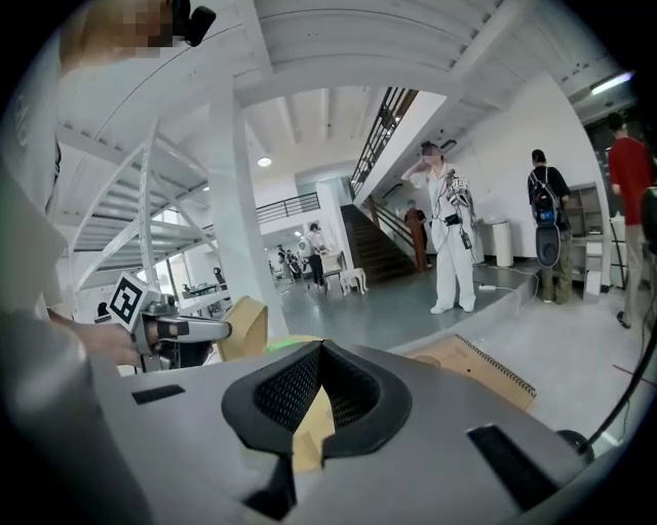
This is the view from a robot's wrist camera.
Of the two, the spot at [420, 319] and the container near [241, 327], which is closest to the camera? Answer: It looks like the container near [241, 327] is nearer.
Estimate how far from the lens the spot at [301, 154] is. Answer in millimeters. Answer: 5754 mm.
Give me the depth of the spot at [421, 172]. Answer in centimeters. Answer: It's 133.2 cm away.
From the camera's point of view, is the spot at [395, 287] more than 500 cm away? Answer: no
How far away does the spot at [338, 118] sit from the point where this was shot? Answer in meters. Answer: Approximately 4.545 m.
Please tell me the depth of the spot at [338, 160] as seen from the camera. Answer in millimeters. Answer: The depth is 6010 mm.
